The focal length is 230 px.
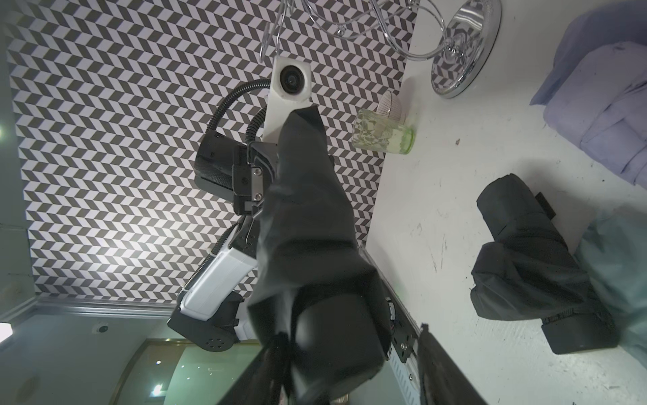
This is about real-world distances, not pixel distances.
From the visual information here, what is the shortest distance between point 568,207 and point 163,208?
818mm

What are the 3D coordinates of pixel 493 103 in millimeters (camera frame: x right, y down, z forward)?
(220, -139, 315)

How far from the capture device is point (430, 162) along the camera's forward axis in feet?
1.451

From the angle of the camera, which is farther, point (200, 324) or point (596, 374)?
point (200, 324)

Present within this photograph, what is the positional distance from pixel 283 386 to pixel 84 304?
931 mm

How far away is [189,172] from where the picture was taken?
61.7 centimetres

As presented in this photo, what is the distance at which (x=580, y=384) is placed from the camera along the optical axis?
0.194 m

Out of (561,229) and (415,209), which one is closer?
(561,229)

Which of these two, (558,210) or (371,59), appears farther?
(371,59)

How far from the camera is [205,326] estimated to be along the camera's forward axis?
1.253 feet

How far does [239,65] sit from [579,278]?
2.299 ft

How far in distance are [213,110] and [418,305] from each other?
646 millimetres

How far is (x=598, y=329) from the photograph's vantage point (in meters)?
0.178

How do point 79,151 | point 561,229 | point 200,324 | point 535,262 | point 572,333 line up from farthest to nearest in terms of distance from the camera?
point 79,151 → point 200,324 → point 561,229 → point 572,333 → point 535,262

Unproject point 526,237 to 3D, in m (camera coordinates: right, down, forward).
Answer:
(0.177, 0.023, 0.210)

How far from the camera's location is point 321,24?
59.4 centimetres

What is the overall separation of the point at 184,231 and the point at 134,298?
0.866 feet

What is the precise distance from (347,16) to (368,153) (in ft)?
1.126

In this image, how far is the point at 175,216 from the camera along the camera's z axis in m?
0.644

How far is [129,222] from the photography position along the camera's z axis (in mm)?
624

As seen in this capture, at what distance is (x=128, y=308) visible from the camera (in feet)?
2.230

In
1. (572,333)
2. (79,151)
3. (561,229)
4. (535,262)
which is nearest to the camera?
(535,262)

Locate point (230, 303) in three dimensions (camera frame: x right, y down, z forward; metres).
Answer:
(-0.191, 0.159, 0.410)
